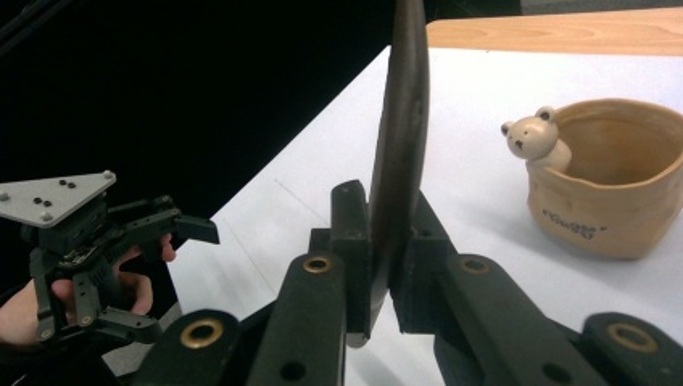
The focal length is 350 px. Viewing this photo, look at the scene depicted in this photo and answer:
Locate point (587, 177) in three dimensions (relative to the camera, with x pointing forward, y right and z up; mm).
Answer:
(259, 184, 12)

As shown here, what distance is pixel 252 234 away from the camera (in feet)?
1.537

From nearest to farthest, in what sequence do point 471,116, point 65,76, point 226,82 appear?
point 471,116, point 65,76, point 226,82

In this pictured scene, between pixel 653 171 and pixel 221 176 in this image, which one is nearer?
pixel 653 171

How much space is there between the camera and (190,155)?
1.093 metres

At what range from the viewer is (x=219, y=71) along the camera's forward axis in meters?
1.038

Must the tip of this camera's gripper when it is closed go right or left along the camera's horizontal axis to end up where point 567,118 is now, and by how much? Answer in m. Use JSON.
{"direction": "right", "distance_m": 0.141}

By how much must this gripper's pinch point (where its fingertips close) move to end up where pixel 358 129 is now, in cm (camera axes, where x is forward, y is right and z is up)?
(37.9, 1.7, 9.9)

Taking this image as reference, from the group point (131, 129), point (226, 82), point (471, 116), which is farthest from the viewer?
point (226, 82)

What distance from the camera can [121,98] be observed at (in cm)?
94.6

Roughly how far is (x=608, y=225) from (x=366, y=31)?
120.0 cm

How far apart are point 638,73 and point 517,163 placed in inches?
5.08

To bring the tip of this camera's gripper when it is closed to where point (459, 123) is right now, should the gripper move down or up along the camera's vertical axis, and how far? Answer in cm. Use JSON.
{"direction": "up", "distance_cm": 8.7}

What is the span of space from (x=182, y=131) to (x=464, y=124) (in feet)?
3.000

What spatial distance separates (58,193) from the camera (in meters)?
0.249

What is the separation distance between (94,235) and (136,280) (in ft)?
0.244

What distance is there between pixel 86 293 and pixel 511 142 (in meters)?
0.308

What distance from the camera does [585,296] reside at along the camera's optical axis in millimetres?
223

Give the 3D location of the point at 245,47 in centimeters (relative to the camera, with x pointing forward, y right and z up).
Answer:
(104.8, -28.4, 44.1)

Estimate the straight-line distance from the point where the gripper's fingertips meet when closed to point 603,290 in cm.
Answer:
19.8

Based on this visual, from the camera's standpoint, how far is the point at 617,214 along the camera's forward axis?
0.192 meters

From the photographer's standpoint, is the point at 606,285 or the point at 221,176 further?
the point at 221,176

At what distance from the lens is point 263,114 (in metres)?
1.156

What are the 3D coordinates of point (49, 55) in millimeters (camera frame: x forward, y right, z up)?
(844, -707, 337)

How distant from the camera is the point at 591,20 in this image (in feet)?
1.340

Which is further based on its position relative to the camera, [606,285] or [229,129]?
[229,129]

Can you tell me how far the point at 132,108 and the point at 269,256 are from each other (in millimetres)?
801
